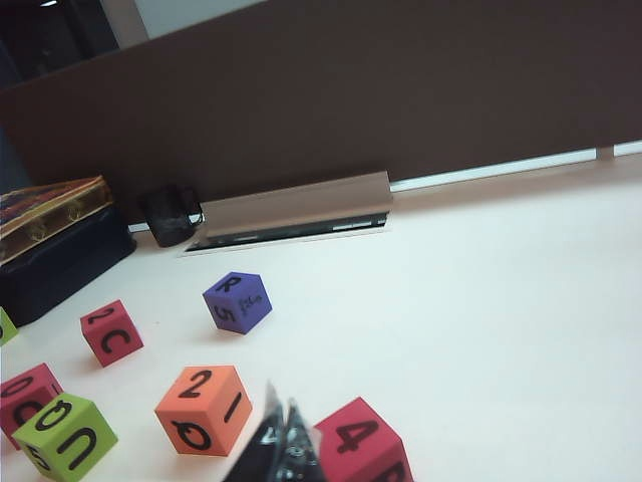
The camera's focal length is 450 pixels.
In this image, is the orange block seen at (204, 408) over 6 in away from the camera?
yep
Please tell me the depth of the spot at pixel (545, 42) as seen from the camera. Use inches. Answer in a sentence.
In this image, the depth of the spot at pixel (545, 42) is roughly 24.8 in.
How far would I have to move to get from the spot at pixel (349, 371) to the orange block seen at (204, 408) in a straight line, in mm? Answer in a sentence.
Measured in 3D, the distance from the spot at pixel (349, 371) to the orange block seen at (204, 408) is 135 mm.
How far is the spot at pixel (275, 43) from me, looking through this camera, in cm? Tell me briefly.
The spot at pixel (275, 43) sits 72.2 cm from the camera.
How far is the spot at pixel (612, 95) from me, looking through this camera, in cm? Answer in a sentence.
The distance between the lens and the spot at pixel (612, 95) is 64.3 cm.
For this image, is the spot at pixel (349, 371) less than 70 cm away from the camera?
yep
